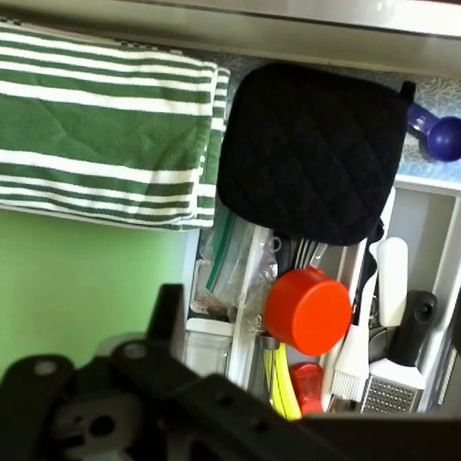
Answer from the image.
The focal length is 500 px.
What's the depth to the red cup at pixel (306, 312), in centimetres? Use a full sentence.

From the lens, the red cup at pixel (306, 312) is about 51.8cm away.

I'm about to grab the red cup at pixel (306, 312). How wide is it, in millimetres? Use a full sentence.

The physical width of the red cup at pixel (306, 312) comes out to 91mm.

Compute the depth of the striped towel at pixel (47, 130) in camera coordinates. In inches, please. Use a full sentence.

Relative to the camera, the striped towel at pixel (47, 130) sits at a depth of 18.9in.

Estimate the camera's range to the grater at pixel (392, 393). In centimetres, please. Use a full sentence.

The grater at pixel (392, 393) appears at a camera distance of 59.2cm.

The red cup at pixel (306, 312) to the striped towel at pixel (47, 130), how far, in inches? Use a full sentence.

Measured in 3D, the distance from the red cup at pixel (306, 312) to the striped towel at pixel (47, 130) is 12.3in.

